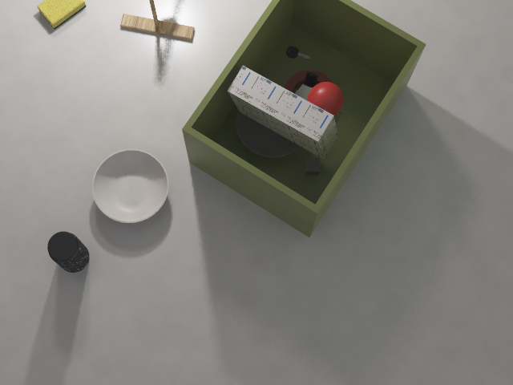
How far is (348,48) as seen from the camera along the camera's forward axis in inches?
76.24

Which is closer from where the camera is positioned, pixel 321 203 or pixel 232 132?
pixel 321 203

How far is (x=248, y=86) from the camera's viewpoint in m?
1.729

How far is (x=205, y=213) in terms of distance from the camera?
188.4 centimetres

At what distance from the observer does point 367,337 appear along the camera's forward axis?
1824 mm

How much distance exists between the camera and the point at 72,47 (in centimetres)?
197.5

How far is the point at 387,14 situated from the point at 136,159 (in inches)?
25.21

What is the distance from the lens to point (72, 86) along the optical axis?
76.86 inches

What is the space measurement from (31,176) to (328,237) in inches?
25.01

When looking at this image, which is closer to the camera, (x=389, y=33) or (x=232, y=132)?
(x=389, y=33)

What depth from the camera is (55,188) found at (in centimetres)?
189.5

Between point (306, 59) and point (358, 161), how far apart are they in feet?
0.834

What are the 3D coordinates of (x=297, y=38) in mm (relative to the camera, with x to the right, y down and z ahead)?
(91, -337, 1982)

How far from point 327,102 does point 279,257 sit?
339 millimetres

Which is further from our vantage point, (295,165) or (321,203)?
(295,165)

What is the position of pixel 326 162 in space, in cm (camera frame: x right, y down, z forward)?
(14.8, -6.4, 191.2)

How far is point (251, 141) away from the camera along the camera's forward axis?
1879 mm
